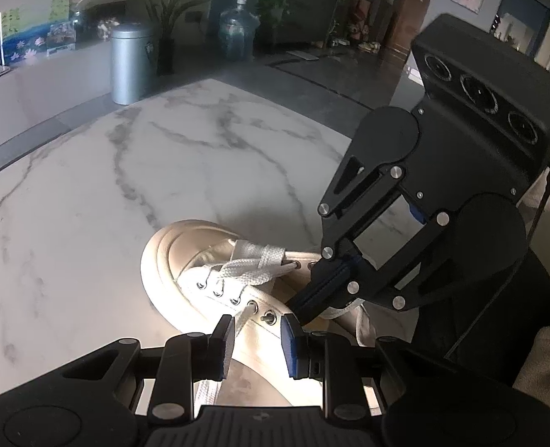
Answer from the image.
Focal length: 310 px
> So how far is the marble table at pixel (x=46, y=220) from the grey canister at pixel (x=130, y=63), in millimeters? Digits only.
1186
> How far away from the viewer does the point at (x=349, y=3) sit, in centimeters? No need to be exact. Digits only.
318
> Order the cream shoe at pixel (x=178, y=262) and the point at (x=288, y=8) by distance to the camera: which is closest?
cream shoe at pixel (x=178, y=262)
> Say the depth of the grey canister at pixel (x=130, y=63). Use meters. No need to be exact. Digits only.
1.15
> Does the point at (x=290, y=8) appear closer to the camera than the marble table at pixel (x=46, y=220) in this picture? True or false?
False
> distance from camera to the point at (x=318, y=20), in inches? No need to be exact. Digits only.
106
